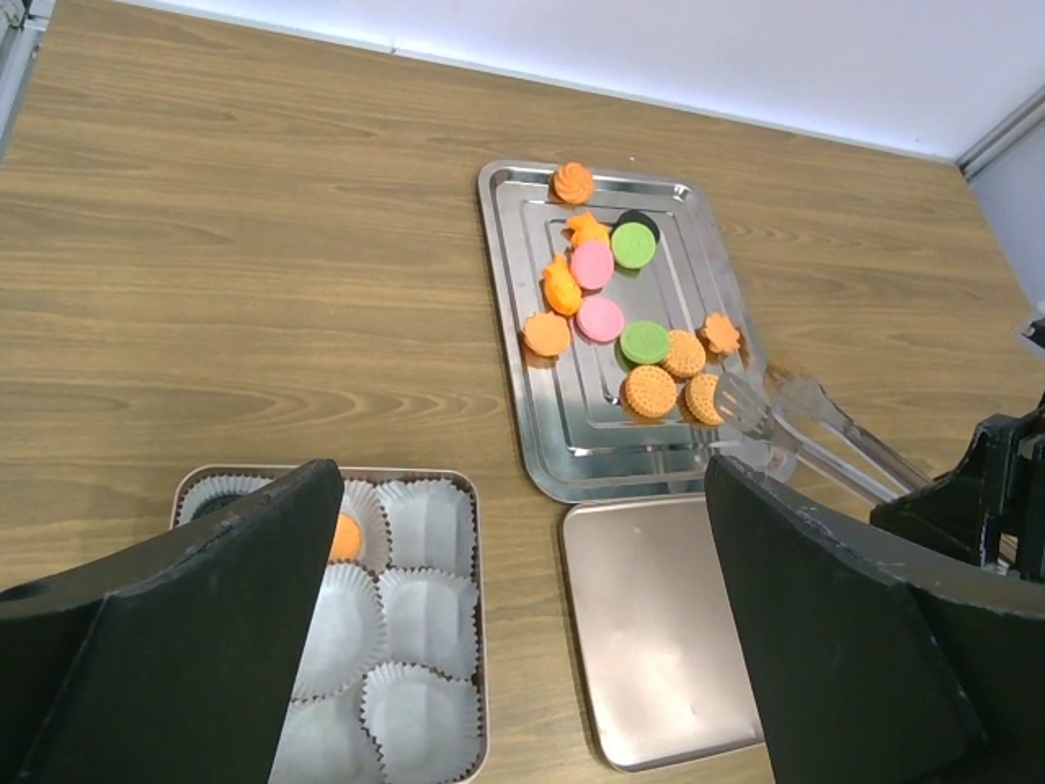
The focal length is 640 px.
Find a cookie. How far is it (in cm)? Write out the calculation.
Location: (600, 317)
Edges: (580, 309), (622, 331)
Apparent span = sqrt((622 - 580)**2 + (331 - 309)**2) = 47 px
Real span ~ 4.2 cm
Depth = focal length * real span / apparent span = 640 * 4.2 / 47 = 57.2 cm
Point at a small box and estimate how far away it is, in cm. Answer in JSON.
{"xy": [480, 623], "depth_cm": 40.2}
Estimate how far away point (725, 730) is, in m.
0.45
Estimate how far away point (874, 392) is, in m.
0.64
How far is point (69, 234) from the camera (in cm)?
46.4
